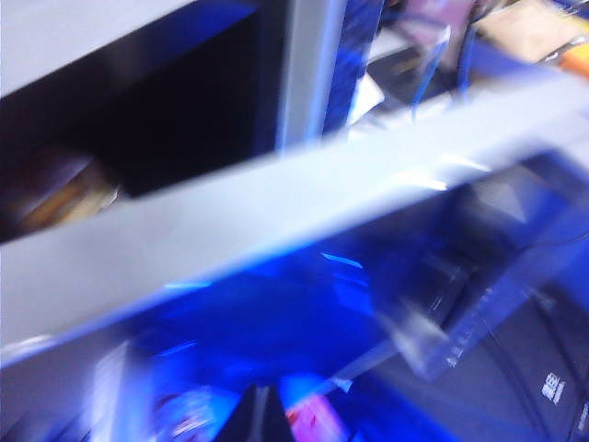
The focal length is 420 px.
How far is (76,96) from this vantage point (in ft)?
0.520

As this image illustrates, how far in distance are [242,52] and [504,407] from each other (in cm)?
60.5

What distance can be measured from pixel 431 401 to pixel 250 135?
1.585ft

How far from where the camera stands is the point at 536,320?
69.6 cm

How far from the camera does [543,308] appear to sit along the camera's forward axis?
712 millimetres

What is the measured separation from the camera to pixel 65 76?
152mm

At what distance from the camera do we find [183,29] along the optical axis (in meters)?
0.193

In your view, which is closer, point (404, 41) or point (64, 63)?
point (64, 63)

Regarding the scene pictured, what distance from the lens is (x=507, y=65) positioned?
61.2 cm

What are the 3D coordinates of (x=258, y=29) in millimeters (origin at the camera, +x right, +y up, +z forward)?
(-25, 108, 234)

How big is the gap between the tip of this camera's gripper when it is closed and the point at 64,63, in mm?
142

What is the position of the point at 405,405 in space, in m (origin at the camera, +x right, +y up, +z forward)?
(0.145, -0.259, 0.592)

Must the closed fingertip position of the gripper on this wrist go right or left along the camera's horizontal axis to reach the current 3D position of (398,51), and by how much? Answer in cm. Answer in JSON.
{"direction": "right", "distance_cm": 15.8}

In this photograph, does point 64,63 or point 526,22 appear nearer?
point 64,63

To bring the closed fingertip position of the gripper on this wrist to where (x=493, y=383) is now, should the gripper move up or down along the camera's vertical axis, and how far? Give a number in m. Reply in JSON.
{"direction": "down", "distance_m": 0.202}

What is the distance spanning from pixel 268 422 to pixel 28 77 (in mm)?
146

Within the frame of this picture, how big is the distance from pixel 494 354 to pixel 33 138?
0.678 metres

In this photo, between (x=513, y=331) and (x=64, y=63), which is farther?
(x=513, y=331)

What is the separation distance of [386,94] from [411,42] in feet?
0.461

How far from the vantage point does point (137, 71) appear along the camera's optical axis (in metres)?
0.176

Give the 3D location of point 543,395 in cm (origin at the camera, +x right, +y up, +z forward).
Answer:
(35.6, -25.7, 62.0)

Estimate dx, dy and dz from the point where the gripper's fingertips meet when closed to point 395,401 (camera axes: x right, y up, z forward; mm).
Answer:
(141, -217, 499)

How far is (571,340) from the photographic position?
680 millimetres

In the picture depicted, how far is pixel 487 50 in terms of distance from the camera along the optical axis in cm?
61.6

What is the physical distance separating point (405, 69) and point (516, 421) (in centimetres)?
52.9
